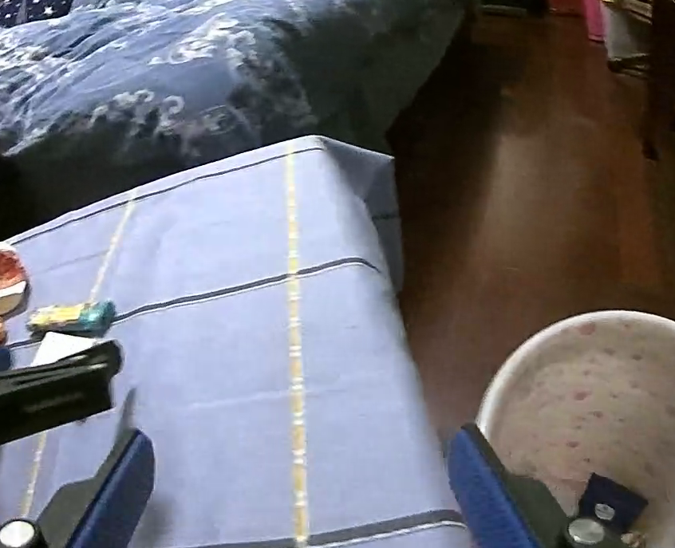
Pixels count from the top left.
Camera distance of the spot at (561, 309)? Looks like 86.5 centimetres.
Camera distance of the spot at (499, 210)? Looks like 111.8 centimetres.
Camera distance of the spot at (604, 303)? Looks like 85.3 centimetres.
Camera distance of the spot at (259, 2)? Looks like 66.1 centimetres.
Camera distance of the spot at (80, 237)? Looks like 41.0 centimetres.
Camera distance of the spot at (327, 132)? Looks like 79.9 centimetres.
